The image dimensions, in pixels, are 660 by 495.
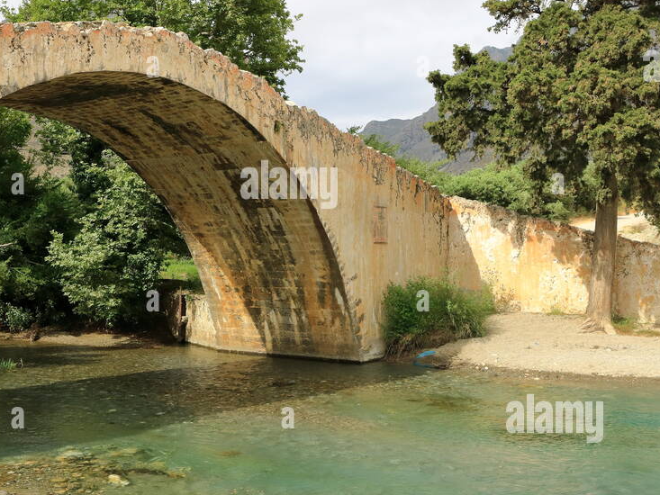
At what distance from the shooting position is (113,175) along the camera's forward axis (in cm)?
1736

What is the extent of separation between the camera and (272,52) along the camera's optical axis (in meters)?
23.4

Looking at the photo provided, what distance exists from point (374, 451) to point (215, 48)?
1510cm

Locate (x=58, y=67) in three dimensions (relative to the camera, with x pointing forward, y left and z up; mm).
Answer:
(9217, 3009, 1987)

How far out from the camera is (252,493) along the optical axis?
753 centimetres

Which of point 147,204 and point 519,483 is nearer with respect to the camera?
point 519,483

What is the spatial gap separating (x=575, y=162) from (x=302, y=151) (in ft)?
16.5

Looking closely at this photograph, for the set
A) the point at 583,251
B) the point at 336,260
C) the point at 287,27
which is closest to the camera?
the point at 336,260

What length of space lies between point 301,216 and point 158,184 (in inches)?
112

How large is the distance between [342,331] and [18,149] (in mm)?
9954

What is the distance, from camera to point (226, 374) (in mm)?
14114

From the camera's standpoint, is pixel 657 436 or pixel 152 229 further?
pixel 152 229

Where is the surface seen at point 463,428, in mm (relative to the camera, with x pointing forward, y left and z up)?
(10119, -1559, -2129)

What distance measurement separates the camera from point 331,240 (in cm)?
1395

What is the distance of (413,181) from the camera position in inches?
646

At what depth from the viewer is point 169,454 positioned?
29.0ft

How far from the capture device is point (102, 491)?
7.40 meters

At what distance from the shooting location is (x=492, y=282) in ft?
57.2

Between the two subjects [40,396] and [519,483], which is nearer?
[519,483]

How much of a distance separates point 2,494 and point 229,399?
16.5ft

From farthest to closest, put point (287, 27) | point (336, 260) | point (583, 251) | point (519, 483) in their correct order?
point (287, 27), point (583, 251), point (336, 260), point (519, 483)

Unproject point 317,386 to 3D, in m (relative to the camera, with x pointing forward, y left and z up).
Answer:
(13.02, 0.20, -2.12)

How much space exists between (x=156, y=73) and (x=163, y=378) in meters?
5.34
